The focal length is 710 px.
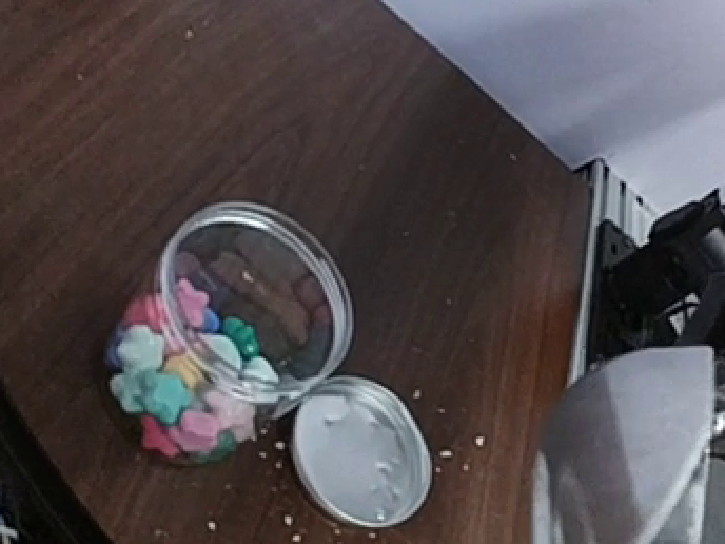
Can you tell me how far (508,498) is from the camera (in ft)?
1.416

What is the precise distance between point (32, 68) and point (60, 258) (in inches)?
5.13

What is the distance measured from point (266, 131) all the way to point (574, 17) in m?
0.394

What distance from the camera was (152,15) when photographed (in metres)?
0.474

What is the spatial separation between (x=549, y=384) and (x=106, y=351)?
326 mm

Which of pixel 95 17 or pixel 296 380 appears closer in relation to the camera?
pixel 296 380

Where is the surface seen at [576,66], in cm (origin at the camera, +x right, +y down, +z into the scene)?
(22.9, -22.4, 72.3)

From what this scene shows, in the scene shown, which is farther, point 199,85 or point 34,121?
point 199,85

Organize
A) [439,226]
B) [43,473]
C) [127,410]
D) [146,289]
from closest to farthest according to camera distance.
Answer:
[43,473], [127,410], [146,289], [439,226]

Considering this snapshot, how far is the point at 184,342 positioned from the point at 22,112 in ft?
0.660

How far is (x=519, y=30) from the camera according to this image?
71.9 centimetres

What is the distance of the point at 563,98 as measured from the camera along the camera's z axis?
751 millimetres

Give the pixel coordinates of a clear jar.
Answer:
[249, 306]

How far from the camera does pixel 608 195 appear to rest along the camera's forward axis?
2.477 feet

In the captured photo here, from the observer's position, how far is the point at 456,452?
42.9 cm

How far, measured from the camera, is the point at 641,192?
0.807 m

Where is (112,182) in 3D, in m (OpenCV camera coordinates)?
(-0.143, -0.049, 0.387)

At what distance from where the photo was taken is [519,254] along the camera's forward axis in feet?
1.922
